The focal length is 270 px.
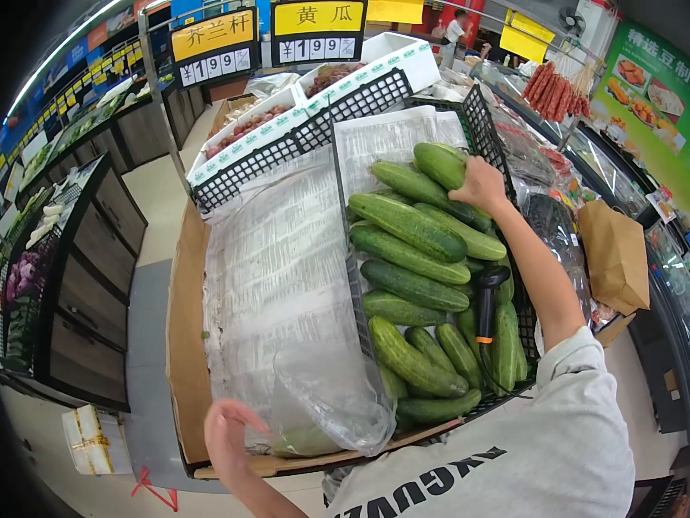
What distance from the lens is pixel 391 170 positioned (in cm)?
48.5

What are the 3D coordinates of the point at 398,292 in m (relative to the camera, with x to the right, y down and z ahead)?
(0.093, 0.059, 0.460)

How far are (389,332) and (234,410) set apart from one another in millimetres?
278

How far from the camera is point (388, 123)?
599mm

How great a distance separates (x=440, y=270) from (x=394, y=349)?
0.524ft

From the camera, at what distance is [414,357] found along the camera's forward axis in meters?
0.43

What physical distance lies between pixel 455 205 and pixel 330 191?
1.023 ft

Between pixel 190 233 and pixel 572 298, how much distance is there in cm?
87.3

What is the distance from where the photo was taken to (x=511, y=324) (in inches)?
17.54

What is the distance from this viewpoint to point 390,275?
450mm

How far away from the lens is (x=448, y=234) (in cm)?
40.5

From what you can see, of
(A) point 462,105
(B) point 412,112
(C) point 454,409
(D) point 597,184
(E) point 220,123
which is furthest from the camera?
(D) point 597,184

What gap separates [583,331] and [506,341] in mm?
254

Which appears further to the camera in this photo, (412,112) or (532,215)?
(412,112)

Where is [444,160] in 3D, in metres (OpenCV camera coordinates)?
(0.175, -0.180, 0.433)

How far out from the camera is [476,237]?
1.540 feet

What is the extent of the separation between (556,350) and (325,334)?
417 mm

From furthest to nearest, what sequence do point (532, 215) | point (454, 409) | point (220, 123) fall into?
point (220, 123), point (532, 215), point (454, 409)

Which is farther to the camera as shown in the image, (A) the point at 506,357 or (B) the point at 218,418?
(A) the point at 506,357

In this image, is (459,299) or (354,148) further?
(354,148)

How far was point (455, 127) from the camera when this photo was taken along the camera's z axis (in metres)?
0.60

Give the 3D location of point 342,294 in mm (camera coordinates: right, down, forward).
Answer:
(-7, 72, 537)

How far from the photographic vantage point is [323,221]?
608 millimetres
